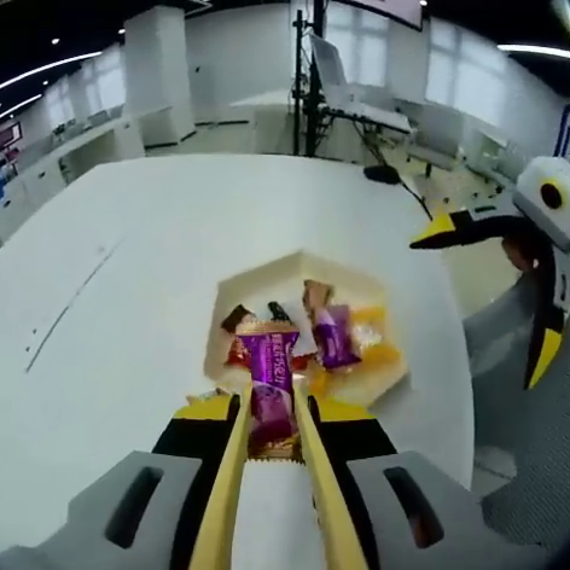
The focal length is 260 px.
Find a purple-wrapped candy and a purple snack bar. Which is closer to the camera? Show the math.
Purple-wrapped candy: at (268, 341), depth ≈ 14.9 cm
Purple snack bar: at (330, 331), depth ≈ 24.3 cm
Compare the depths: 14.9 < 24.3
Closer: purple-wrapped candy
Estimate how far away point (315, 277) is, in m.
0.326
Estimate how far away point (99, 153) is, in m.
2.161
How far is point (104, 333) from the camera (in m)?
0.283
